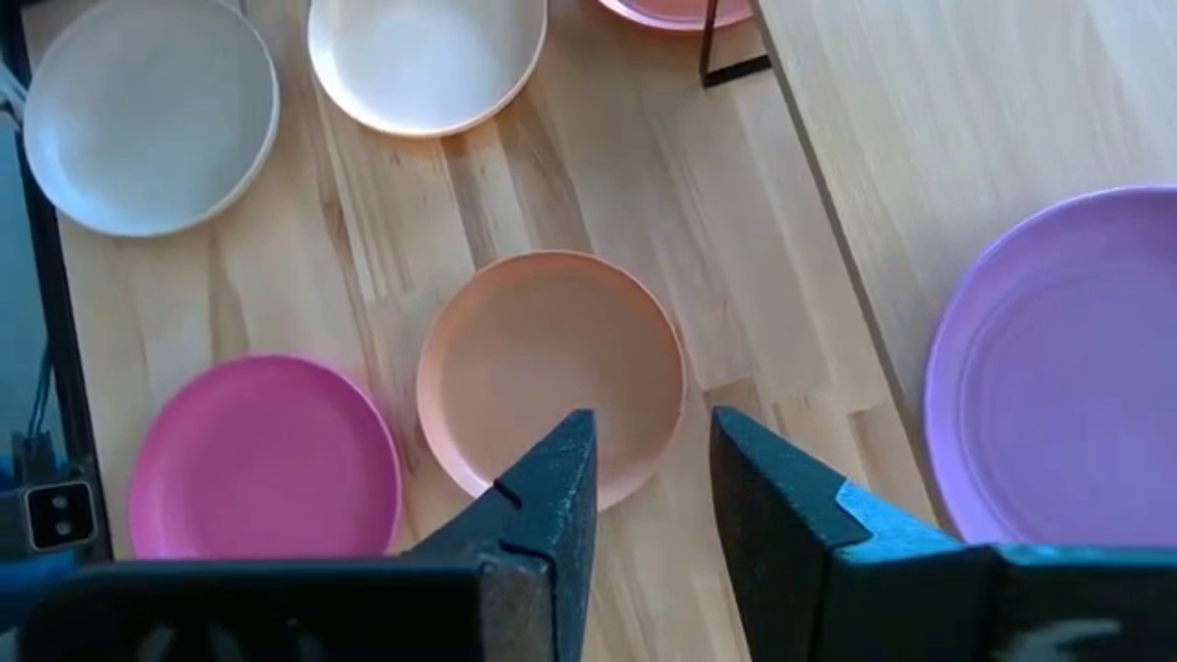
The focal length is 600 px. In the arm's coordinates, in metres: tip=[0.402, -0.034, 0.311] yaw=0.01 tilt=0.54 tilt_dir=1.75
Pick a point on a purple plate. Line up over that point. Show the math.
Purple plate: pixel (1052, 361)
Where the gripper would land: (659, 434)
Error right in the image ≈ 0.177 m
Error up in the image ≈ 0.032 m
Image right, in the arm's axes = (cos(yaw), sin(yaw)) = (cos(0.01), sin(0.01)) = (1.000, 0.010)
Image up, in the arm's axes = (-sin(yaw), cos(yaw)) = (-0.010, 1.000)
Move = error right * image right + error up * image up = 0.177 * (1.000, 0.010) + 0.032 * (-0.010, 1.000) = (0.177, 0.034) m
New position = tip + move = (0.402, -0.034) + (0.177, 0.034) = (0.579, 0.000) m
Length of the move = sqrt(0.177^2 + 0.034^2) = 0.180 m
Lined up already (within 0.02 m)? 0.180 >= 0.02, so no
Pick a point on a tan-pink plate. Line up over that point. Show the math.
Tan-pink plate: pixel (554, 341)
Where the gripper would land: (659, 434)
Error right in the image ≈ -0.075 m
Error up in the image ≈ 0.067 m
Image right, in the arm's axes = (cos(yaw), sin(yaw)) = (cos(0.01), sin(0.01)) = (1.000, 0.010)
Image up, in the arm's axes = (-sin(yaw), cos(yaw)) = (-0.010, 1.000)
Move = error right * image right + error up * image up = -0.075 * (1.000, 0.010) + 0.067 * (-0.010, 1.000) = (-0.076, 0.066) m
New position = tip + move = (0.402, -0.034) + (-0.076, 0.066) = (0.326, 0.032) m
Length of the move = sqrt((-0.076)^2 + 0.066^2) = 0.101 m
Lined up already (within 0.02 m)? 0.101 >= 0.02, so no
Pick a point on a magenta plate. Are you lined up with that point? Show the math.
Magenta plate: pixel (267, 471)
Where the gripper would land: (659, 434)
Error right in the image ≈ -0.285 m
Error up in the image ≈ -0.028 m
Image right, in the arm's axes = (cos(yaw), sin(yaw)) = (cos(0.01), sin(0.01)) = (1.000, 0.010)
Image up, in the arm's axes = (-sin(yaw), cos(yaw)) = (-0.010, 1.000)
Move = error right * image right + error up * image up = -0.285 * (1.000, 0.010) + (-0.028) * (-0.010, 1.000) = (-0.285, -0.031) m
New position = tip + move = (0.402, -0.034) + (-0.285, -0.031) = (0.117, -0.065) m
Length of the move = sqrt((-0.285)^2 + (-0.031)^2) = 0.287 m
Lined up (within 0.02 m)? 0.287 >= 0.02, so no
